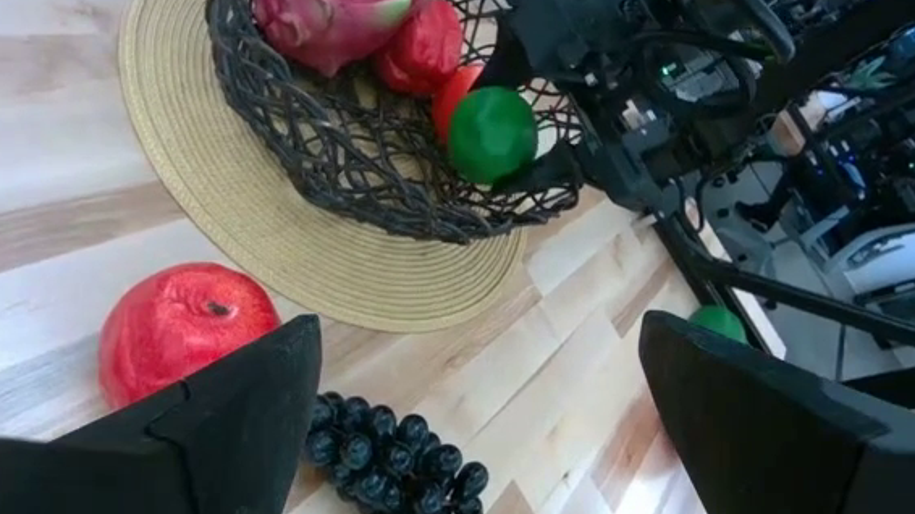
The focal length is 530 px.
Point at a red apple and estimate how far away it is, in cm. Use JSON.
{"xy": [196, 311], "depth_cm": 22.4}
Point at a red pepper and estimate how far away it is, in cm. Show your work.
Location: (419, 57)
Edges: (390, 87), (458, 19)
Size in the image = √((458 - 390)² + (87 - 19)²) = 96 px
Real size ≈ 7.9 cm
Distance = focal length × real size / size in the image = 530 × 7.9 / 96 = 43.6 cm
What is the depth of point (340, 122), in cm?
41.7
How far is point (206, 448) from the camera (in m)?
0.064
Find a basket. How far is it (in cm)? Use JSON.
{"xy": [319, 128], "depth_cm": 27.0}
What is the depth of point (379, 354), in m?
0.361
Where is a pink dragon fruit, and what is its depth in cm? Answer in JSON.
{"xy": [337, 0], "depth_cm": 34.9}
